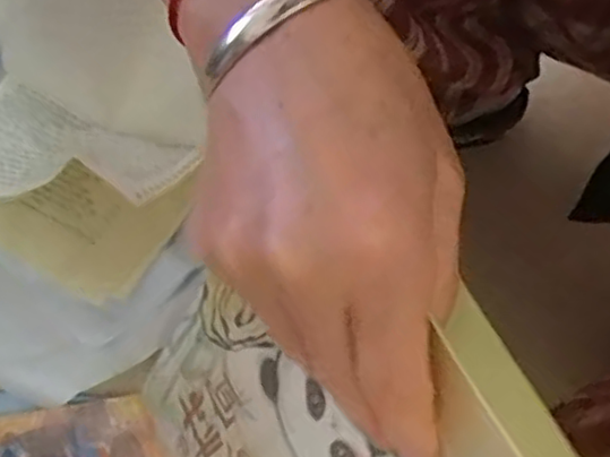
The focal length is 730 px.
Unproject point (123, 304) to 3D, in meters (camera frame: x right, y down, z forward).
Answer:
(-0.122, 0.051, 0.481)

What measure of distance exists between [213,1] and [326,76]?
4.8 cm

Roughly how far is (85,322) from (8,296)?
0.174 ft

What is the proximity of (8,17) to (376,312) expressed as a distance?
394 millimetres

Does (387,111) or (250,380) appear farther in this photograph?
(250,380)

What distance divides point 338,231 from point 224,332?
0.18m

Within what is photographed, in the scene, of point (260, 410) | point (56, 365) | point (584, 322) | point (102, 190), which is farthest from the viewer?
point (584, 322)

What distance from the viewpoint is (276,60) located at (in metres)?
0.20

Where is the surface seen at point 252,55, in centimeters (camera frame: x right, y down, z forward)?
(-1.5, -4.9, 20.7)

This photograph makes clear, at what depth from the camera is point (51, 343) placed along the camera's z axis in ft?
1.51

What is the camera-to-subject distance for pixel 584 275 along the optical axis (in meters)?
0.58

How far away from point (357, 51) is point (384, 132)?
25 mm

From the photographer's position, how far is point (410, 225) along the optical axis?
186 millimetres

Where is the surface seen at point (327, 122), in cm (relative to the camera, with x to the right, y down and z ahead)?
(0.6, -2.7, 19.1)

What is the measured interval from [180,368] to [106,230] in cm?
15.4

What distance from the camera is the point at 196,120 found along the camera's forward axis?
0.54 meters

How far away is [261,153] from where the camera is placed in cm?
19.7

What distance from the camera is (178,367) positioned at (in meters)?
0.39

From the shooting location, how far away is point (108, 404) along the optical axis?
454mm

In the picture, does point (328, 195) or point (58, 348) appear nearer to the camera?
point (328, 195)

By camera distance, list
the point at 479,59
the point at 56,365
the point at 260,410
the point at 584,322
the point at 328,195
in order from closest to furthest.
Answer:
the point at 328,195
the point at 260,410
the point at 479,59
the point at 56,365
the point at 584,322

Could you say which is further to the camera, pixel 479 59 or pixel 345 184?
pixel 479 59

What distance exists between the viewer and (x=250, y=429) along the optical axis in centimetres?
34.1
